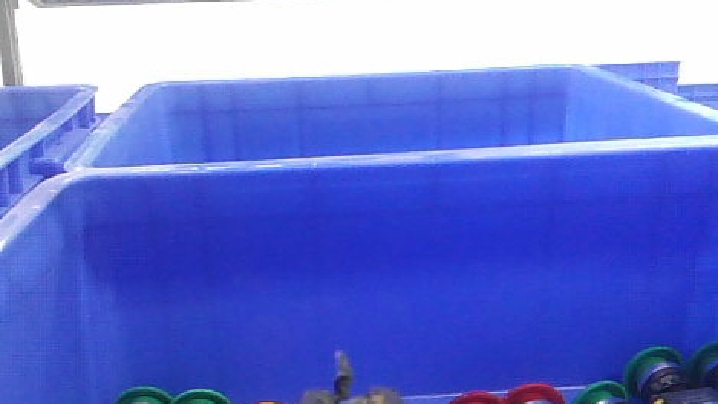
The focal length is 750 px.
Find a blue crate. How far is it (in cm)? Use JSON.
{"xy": [398, 112], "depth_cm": 73.7}
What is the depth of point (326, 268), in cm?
44.1
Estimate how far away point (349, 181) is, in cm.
42.2
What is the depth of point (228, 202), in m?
0.42
